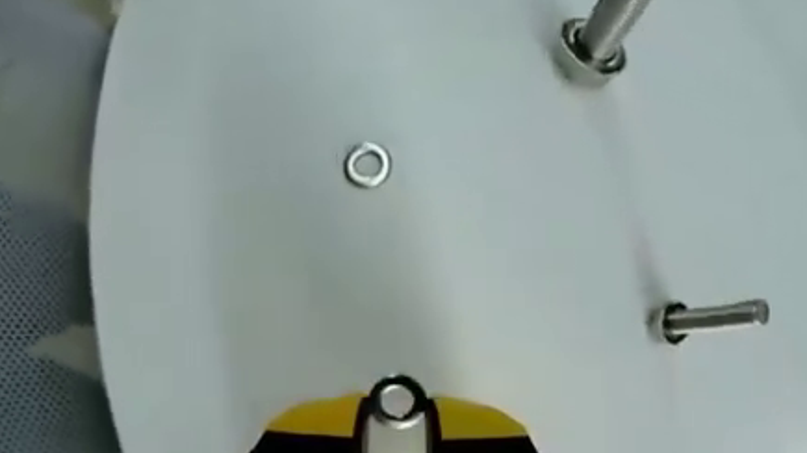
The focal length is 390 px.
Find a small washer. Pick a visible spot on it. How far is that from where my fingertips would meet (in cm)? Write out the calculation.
Where the fingertips would meet: pixel (391, 407), depth ≈ 12.5 cm
Small washer: pixel (370, 181), depth ≈ 15.4 cm
Forward = object depth - fingertip depth = 15.4 - 12.5 = 2.9 cm
Right of the fingertips ≈ -0.8 cm
Down from the fingertips ≈ -8.0 cm
Total distance = √(forward² + right² + down²) = √(2.9² + (-0.8)² + (-8.0)²) = 8.5 cm
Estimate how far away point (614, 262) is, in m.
0.142
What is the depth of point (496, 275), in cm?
14.3
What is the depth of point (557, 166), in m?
0.154
